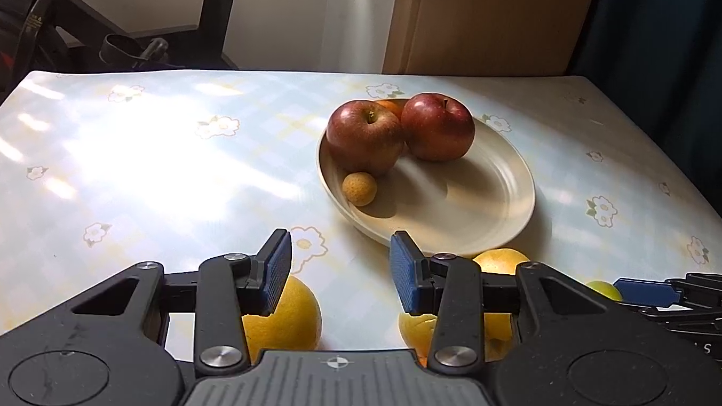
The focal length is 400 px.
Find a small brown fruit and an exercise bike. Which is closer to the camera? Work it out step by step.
Small brown fruit: at (359, 189), depth ≈ 31.5 cm
Exercise bike: at (82, 16), depth ≈ 68.6 cm
Depths: 31.5 < 68.6
Answer: small brown fruit
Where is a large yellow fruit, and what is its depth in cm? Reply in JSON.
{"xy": [287, 315], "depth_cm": 19.7}
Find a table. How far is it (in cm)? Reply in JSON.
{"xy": [133, 168], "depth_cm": 33.5}
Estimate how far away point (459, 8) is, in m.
0.51
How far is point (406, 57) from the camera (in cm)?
54.8
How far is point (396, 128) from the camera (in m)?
0.33
